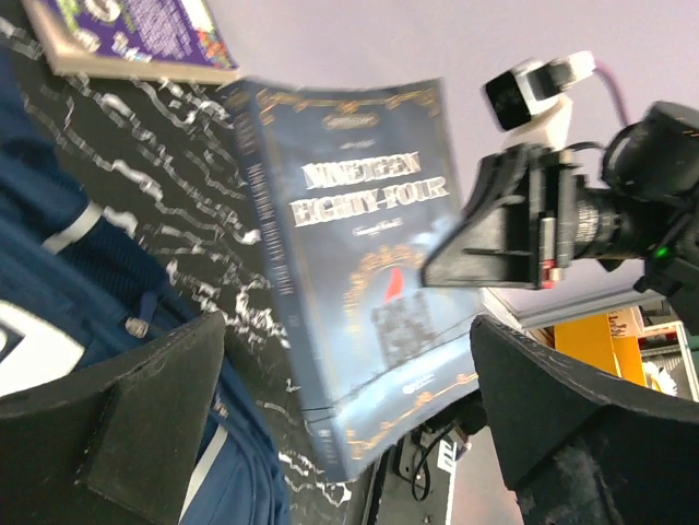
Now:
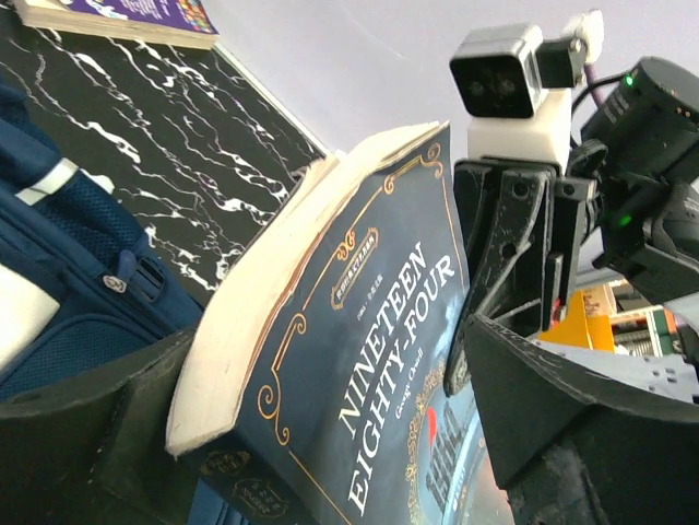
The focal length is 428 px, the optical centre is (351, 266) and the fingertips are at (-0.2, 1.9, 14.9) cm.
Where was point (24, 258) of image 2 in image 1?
[50, 307]
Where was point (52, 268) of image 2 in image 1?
[77, 316]
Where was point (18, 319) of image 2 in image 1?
[47, 366]
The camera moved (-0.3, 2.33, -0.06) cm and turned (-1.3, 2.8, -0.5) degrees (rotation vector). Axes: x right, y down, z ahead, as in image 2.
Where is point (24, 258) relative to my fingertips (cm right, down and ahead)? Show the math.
Match in image 1: (50, 307)
Lens distortion: small
Corrected for the turn = (50, 307) rotated by (1.3, -2.8, 0.5) degrees = (18, 296)
Shift in y = 296 − 258 = 38 px
Pixels from centre = 296 − 266 = 30 px
Depth = (focal length × move down − pixels from centre × move ahead) ÷ shift = (428 × 2.33 − 30 × (-0.06)) ÷ 38 = (997.24 − (-1.8)) ÷ 38 = 999.04 ÷ 38 = 26.3 cm
Right of the camera ≈ -20.4 cm
Down from the camera ≈ -0.5 cm
Offset = (right, down, depth) − fingertips = (-20.4, -0.5, 26.3) − (-0.2, 1.9, 14.9) = (-20.2, -2.4, 11.4) cm
If I closed now, would that point be between the fingertips? no
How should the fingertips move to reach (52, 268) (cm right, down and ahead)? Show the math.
Match in image 1: (77, 316)
Lens distortion: small
Corrected for the turn = (77, 316) rotated by (1.3, -2.8, 0.5) degrees = (47, 305)
Shift in y = 305 − 268 = 37 px
Pixels from centre = 305 − 266 = 39 px
Depth = (focal length × move down − pixels from centre × move ahead) ÷ shift = (428 × 2.33 − 39 × (-0.06)) ÷ 37 = (997.24 − (-2.34)) ÷ 37 = 999.58 ÷ 37 = 27.0 cm
Right of the camera ≈ -19.1 cm
Down from the camera ≈ 0.1 cm
Offset = (right, down, depth) − fingertips = (-19.1, 0.1, 27.0) − (-0.2, 1.9, 14.9) = (-18.9, -1.8, 12.1) cm
If I closed now, would that point be between the fingertips? no
